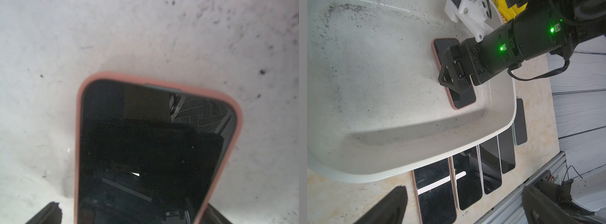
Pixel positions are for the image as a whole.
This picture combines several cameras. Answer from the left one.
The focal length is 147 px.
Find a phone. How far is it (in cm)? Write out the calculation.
Position in the image: (148, 151)
Endpoints: (75, 157), (227, 160)
Span in the image = sqrt((227 - 75)**2 + (160 - 157)**2) = 152 px
True span ~ 8.2 cm
Distance from the camera = focal length * true span / span in the image = 147 * 8.2 / 152 = 7.9 cm
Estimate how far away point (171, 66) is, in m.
0.064
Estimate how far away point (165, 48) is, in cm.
6.2
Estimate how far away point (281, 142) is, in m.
0.070
